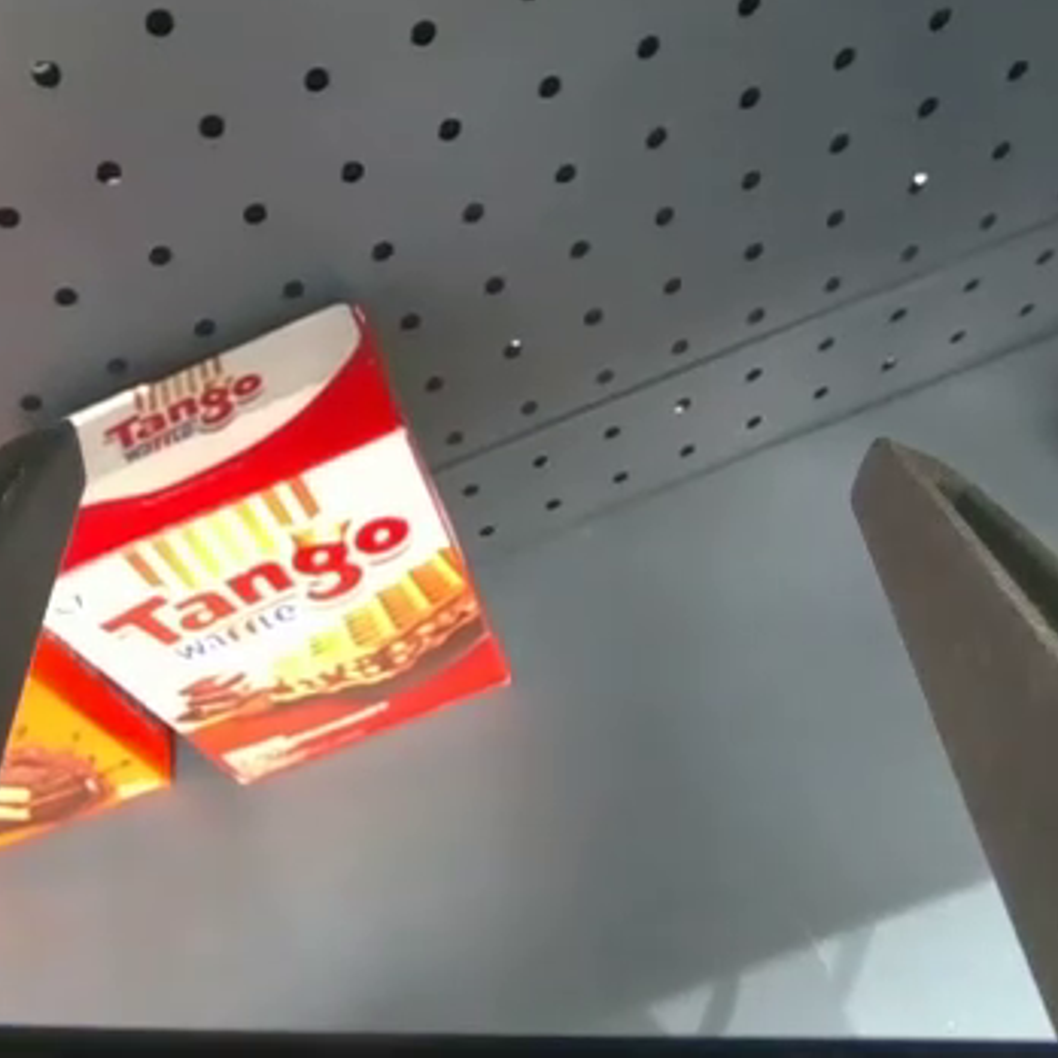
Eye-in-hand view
What width must the gripper clear to close on the orange cake box at (262,597)? Say it as you would aloud. Ten centimetres
